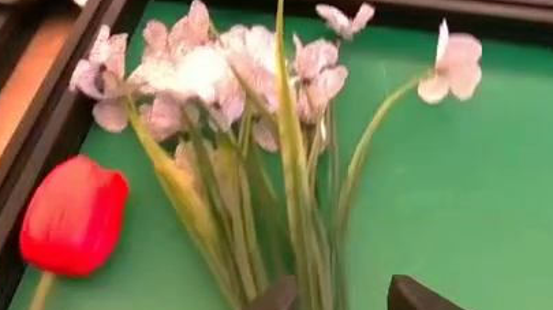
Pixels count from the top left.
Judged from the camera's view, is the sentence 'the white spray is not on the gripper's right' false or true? true
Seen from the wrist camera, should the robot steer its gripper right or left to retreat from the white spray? right
